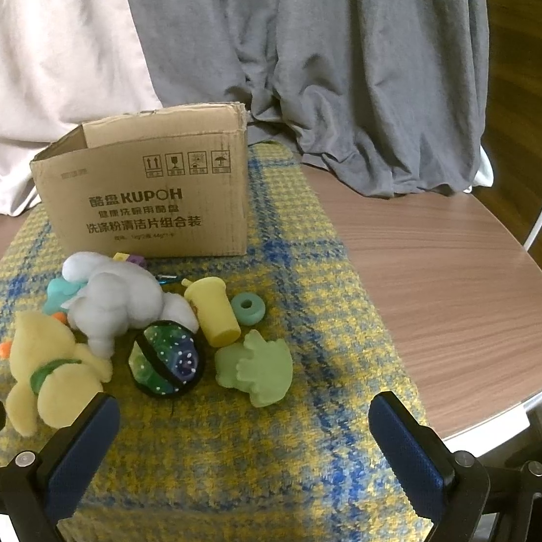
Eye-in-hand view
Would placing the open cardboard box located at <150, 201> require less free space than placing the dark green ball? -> no
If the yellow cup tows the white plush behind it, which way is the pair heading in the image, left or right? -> right
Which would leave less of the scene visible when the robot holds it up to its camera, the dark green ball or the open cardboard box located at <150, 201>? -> the open cardboard box
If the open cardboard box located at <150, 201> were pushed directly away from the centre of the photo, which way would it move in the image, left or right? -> left
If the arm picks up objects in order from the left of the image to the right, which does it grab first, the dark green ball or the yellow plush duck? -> the yellow plush duck
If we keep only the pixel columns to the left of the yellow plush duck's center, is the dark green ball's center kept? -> no
